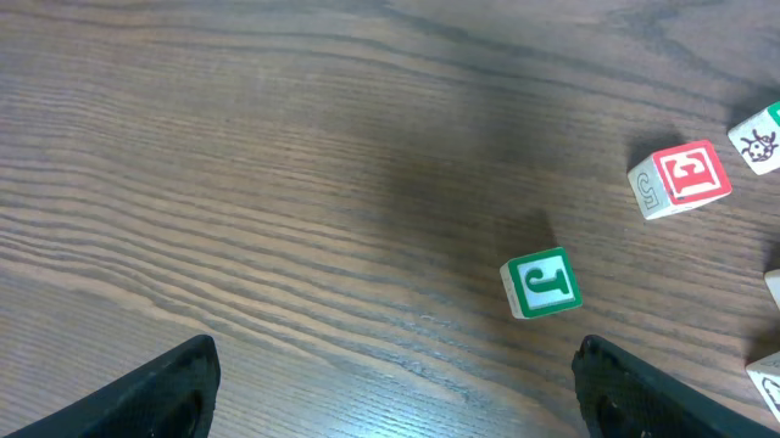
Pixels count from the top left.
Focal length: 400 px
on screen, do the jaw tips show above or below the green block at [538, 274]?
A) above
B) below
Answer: B) below
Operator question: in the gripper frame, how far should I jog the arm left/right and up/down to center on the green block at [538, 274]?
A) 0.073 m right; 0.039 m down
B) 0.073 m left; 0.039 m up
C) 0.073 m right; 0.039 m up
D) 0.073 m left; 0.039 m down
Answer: A) 0.073 m right; 0.039 m down
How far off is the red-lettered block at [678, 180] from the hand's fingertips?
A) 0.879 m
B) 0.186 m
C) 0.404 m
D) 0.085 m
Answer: B) 0.186 m
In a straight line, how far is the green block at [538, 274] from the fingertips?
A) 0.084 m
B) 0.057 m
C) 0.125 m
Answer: C) 0.125 m
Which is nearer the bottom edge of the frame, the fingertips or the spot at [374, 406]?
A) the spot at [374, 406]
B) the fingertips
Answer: A) the spot at [374, 406]
